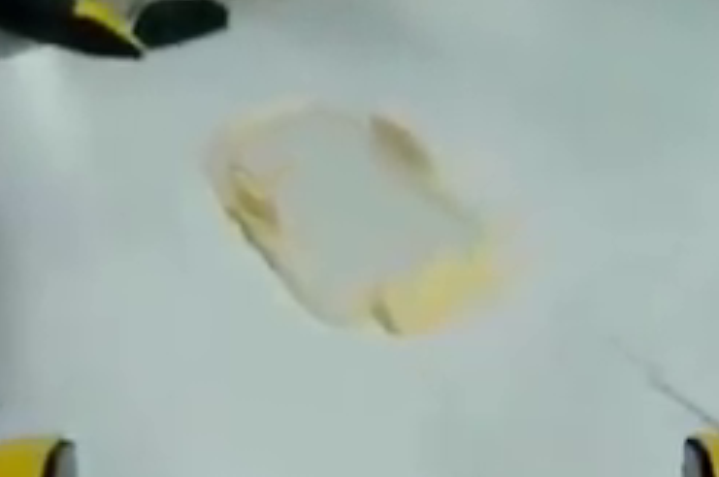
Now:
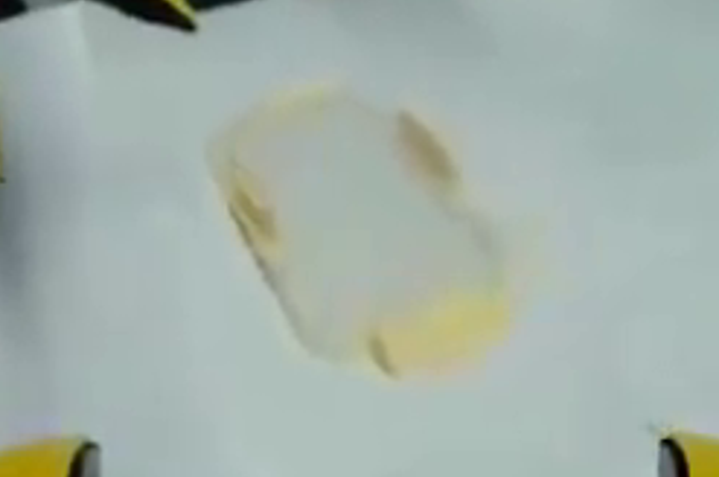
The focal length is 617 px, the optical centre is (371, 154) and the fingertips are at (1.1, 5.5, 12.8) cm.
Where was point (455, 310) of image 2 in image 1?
[446, 278]
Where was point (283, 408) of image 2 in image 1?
[300, 369]
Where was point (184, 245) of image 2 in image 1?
[185, 240]
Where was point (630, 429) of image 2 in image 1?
[616, 366]
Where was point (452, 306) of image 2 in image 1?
[443, 275]
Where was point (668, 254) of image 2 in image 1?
[631, 221]
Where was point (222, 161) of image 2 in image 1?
[220, 166]
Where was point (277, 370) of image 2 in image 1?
[291, 338]
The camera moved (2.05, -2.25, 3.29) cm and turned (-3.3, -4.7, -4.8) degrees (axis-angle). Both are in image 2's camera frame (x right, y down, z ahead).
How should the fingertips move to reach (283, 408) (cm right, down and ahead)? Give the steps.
In image 1: (300, 369)
Lens distortion: too large to triangulate
Depth: about 22.4 cm
Right of the camera: about -3.4 cm
Down from the camera: about 9.9 cm
Offset = (right, down, depth) - fingertips = (-3.4, 9.9, 22.4) - (1.1, 5.5, 12.8) = (-4.5, 4.4, 9.6) cm
Between the fingers? no
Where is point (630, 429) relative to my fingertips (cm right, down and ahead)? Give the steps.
In image 1: (616, 366)
Lens distortion: too large to triangulate
Depth: about 21.7 cm
Right of the camera: about 10.5 cm
Down from the camera: about 11.2 cm
Offset = (right, down, depth) - fingertips = (10.5, 11.2, 21.7) - (1.1, 5.5, 12.8) = (9.4, 5.7, 8.9) cm
Between the fingers? no
